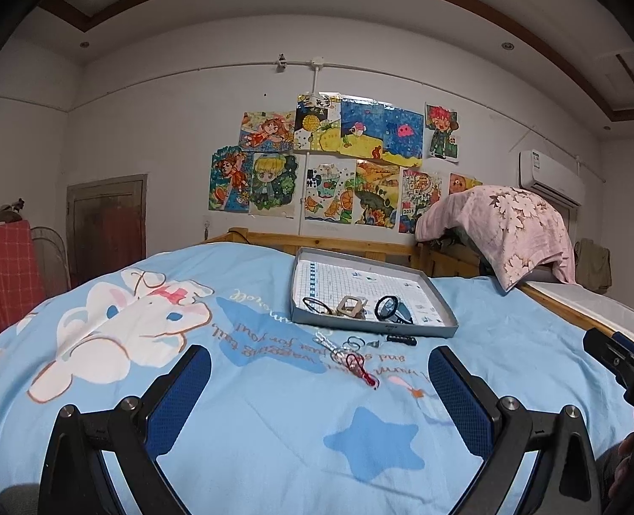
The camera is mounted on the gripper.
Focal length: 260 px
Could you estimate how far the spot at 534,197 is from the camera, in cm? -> 74.0 cm.
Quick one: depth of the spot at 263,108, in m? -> 1.323 m.
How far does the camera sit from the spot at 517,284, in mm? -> 684 mm.
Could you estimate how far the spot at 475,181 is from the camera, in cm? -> 141.5 cm.
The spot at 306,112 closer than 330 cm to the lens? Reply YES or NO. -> YES.
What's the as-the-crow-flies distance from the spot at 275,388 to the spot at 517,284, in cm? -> 84.0 cm.
